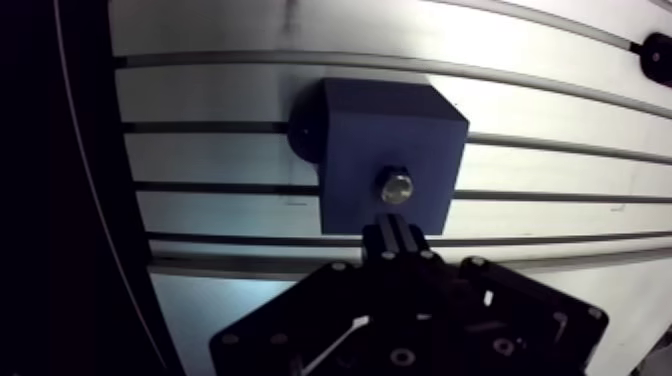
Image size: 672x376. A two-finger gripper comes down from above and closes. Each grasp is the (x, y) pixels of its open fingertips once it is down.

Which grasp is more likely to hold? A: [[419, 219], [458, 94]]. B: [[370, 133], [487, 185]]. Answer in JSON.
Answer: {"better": "A", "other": "finger_hits_object"}

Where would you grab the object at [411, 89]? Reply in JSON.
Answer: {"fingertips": [[371, 215], [394, 77]]}

